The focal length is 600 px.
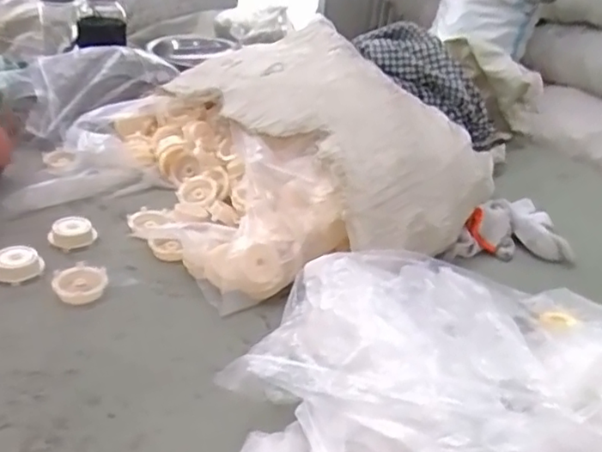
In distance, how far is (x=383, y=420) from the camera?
1.245ft

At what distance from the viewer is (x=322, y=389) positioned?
0.395m

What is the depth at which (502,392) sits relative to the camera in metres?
0.382

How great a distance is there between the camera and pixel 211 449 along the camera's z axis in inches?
19.35

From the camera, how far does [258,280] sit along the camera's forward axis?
2.164 feet

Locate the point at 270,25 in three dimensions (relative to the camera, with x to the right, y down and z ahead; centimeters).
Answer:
(-7.2, -48.3, 144.6)

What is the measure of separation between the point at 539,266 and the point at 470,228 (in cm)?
11.4

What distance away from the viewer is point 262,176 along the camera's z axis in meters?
0.738

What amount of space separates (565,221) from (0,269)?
774 millimetres

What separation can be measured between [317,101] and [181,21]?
1155 millimetres

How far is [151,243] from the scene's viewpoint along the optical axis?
0.737m

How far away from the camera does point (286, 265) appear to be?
0.652 metres

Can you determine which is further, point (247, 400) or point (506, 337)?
point (247, 400)

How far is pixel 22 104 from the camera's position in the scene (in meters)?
1.033

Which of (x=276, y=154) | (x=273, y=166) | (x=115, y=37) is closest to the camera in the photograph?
(x=273, y=166)

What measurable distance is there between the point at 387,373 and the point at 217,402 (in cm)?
19.7

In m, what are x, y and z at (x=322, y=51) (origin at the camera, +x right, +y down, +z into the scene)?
(0.034, -0.275, 0.942)

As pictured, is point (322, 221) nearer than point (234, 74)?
Yes

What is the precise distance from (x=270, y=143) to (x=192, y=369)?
35.2cm

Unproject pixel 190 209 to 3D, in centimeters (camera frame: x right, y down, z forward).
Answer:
(-14.5, -2.2, 78.9)

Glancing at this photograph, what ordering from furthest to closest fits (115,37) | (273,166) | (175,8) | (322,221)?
(175,8), (115,37), (273,166), (322,221)

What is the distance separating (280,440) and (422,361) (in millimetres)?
130

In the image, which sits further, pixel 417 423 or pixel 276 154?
pixel 276 154
